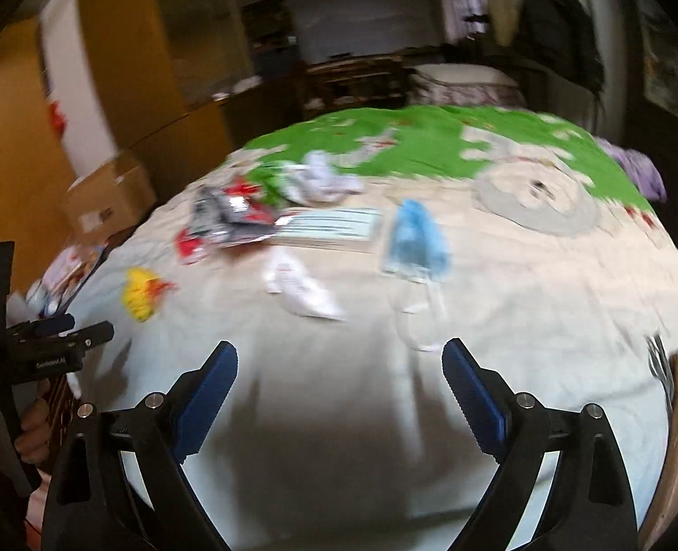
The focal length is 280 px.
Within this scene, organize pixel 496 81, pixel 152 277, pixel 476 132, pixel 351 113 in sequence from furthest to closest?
pixel 496 81 → pixel 351 113 → pixel 476 132 → pixel 152 277

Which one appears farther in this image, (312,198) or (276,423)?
(312,198)

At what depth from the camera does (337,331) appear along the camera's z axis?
0.188 m

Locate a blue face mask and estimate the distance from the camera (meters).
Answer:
[415,241], 0.191 meters

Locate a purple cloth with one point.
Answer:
(644, 174)

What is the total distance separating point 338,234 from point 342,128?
1.449 ft

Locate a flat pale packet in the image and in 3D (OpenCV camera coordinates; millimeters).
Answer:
[330, 228], at (-7, -41, 240)

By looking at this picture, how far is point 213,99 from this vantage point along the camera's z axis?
919 mm

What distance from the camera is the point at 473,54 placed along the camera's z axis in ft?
5.899

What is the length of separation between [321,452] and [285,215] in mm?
213

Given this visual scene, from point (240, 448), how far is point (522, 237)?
0.912ft

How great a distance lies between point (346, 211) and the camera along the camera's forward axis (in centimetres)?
24.9

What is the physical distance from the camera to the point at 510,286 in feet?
0.584

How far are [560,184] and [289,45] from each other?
3.942 meters

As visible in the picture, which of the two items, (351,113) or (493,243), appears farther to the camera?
(351,113)

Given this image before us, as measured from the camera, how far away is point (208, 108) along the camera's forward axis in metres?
0.766

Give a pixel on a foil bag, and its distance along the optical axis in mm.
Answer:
(232, 219), 244 mm

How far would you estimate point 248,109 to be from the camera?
1036mm

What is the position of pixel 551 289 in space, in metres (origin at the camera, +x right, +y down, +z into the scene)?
(0.162, 0.012, 0.165)

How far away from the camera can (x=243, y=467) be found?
12.8 centimetres

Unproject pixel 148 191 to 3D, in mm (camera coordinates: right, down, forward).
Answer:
(-743, -319, 850)
